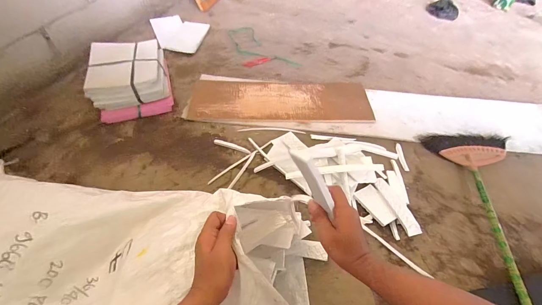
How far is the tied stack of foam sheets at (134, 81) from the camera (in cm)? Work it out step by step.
Edge pixels: (83, 87), (171, 87)
Physical span ≈ 32.8 cm
Span in the image = 171 − 83 = 88 px
Focal length ≈ 270 px
Depth = focal length × physical span ÷ span in the image = 270 × 32.8 ÷ 88 = 100.6 cm
